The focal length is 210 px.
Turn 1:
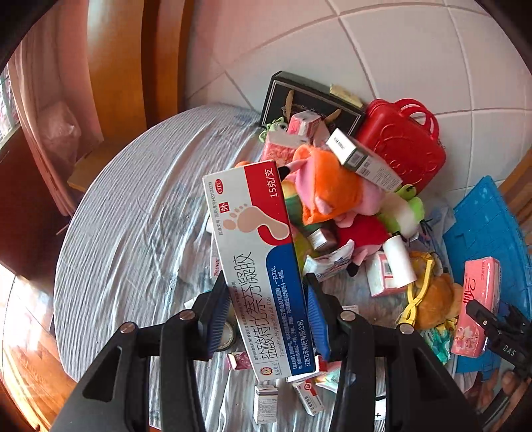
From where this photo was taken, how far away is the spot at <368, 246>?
35.2 cm or so.

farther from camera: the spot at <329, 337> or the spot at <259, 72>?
the spot at <259, 72>

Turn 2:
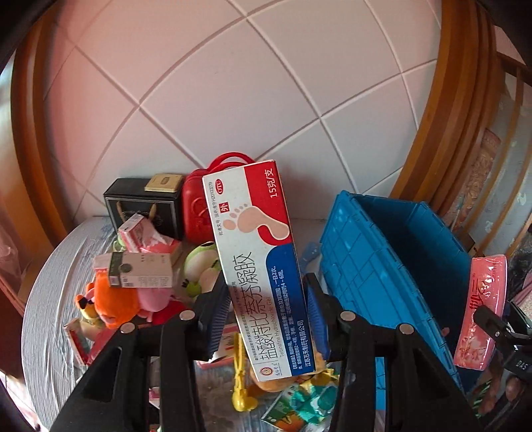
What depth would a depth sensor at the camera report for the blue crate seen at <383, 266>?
Maybe 34.4 cm.

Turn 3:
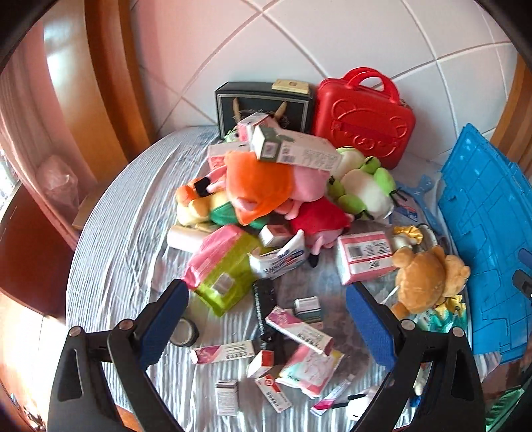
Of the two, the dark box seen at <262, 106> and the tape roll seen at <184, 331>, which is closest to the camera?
I'd say the tape roll.

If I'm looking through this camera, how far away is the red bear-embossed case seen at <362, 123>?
Approximately 46.0 cm.

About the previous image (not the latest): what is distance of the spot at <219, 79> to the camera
Looks like 47.9 cm.

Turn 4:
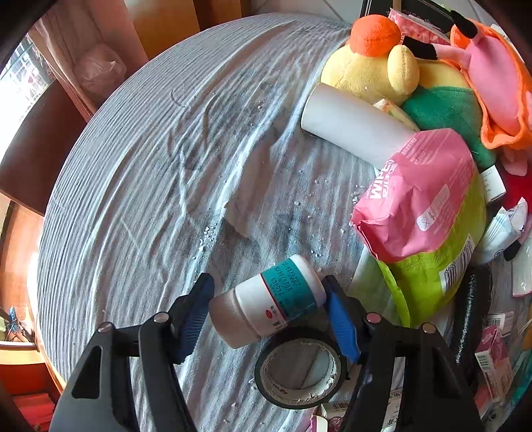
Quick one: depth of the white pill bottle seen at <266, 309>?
Approximately 9.6 cm.

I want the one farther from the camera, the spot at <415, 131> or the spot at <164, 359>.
The spot at <415, 131> is the farther one.

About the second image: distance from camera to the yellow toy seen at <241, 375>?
34.1 cm, roughly.

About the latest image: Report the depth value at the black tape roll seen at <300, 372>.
Looks like 10.9 cm.

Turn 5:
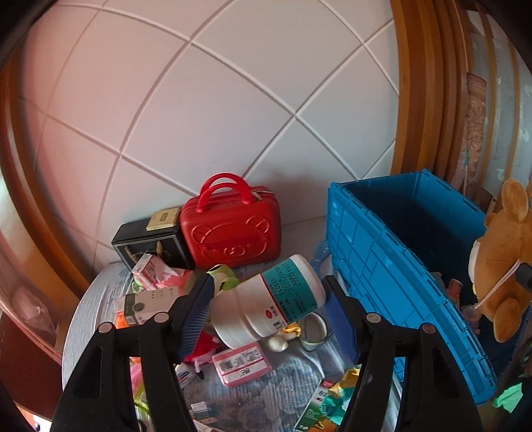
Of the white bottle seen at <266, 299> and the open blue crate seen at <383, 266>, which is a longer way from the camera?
It's the open blue crate.

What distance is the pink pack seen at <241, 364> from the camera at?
About 38.8 cm from the camera.

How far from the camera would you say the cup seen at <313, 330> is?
It's 45.9 cm away.

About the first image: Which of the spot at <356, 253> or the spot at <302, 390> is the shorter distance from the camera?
The spot at <302, 390> is closer to the camera.

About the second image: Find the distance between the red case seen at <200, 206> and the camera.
Roughly 55.3 cm from the viewpoint.

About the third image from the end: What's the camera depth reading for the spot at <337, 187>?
41.8 cm, roughly.

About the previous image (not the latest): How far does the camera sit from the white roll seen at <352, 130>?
Around 12.8 cm.

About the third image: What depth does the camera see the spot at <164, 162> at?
56.7 cm.

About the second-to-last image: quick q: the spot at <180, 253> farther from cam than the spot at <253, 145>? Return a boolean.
false

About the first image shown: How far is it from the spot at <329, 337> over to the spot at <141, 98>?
Looks like 79.2 cm.

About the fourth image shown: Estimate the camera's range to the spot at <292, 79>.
19.3 cm or so.

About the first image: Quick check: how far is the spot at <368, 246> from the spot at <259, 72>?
Estimated: 61.9 cm.

